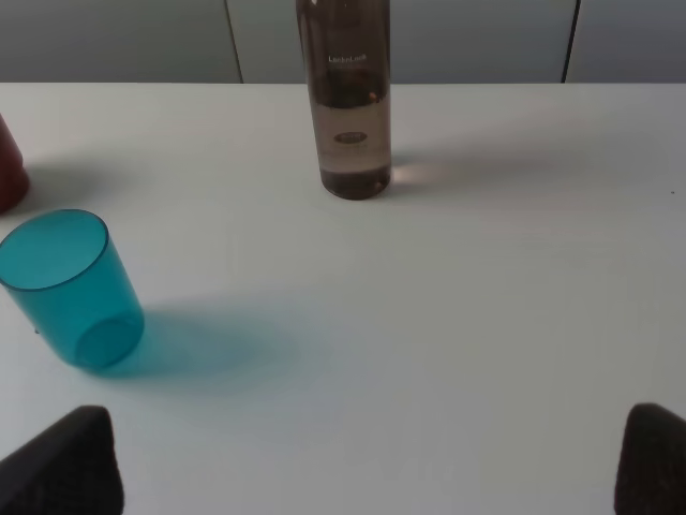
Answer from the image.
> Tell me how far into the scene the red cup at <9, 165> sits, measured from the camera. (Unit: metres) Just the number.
0.560
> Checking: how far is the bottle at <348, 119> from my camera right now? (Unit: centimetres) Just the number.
50.5
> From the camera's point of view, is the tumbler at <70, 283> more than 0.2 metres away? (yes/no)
Yes
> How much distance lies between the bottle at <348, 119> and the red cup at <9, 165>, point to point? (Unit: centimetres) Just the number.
29.5
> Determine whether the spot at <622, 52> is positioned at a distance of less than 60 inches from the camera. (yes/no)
Yes
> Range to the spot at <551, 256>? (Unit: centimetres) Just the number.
50.2
